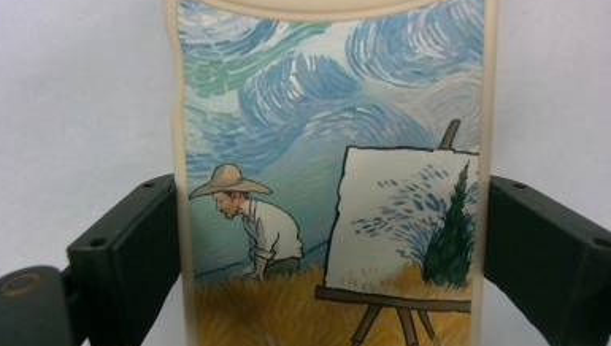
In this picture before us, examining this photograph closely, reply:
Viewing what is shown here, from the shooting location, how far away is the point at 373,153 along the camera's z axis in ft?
0.24

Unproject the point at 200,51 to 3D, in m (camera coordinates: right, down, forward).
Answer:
(-0.022, -0.026, 0.072)

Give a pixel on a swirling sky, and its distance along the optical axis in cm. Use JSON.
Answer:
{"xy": [329, 119], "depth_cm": 7.3}

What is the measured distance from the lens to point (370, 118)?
73 mm

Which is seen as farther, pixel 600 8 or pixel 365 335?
pixel 600 8

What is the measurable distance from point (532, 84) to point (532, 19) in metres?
0.02

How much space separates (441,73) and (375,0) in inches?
0.82

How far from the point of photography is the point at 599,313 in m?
0.06

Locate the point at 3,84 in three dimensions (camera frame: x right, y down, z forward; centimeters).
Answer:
(-9.8, -2.9, 10.8)

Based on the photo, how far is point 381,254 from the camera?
0.249ft

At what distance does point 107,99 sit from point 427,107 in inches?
3.89

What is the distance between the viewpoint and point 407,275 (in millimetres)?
77

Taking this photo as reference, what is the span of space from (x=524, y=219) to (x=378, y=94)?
0.130 feet

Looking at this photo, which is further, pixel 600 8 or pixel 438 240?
pixel 600 8

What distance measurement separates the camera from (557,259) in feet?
0.21

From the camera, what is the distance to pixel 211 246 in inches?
3.02

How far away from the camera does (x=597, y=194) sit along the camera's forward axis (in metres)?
0.12
